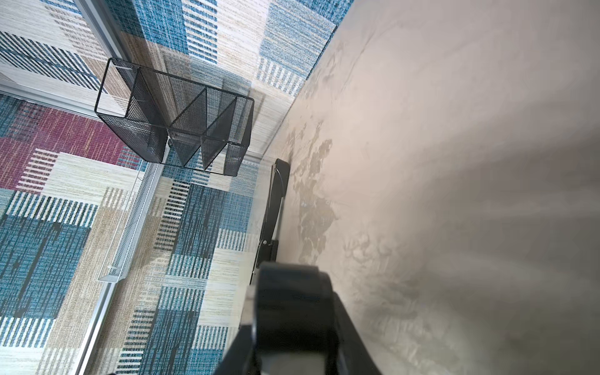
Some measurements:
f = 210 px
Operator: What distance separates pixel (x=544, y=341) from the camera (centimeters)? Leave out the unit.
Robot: 6.6
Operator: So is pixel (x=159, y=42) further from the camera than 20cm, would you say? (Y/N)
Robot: Y.
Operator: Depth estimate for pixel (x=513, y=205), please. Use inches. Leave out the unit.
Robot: 3.2
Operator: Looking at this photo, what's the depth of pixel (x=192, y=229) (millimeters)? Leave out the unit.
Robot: 804
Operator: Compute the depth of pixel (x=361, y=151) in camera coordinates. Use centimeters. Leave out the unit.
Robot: 18.6
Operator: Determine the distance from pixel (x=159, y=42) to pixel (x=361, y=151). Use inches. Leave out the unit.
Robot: 20.2
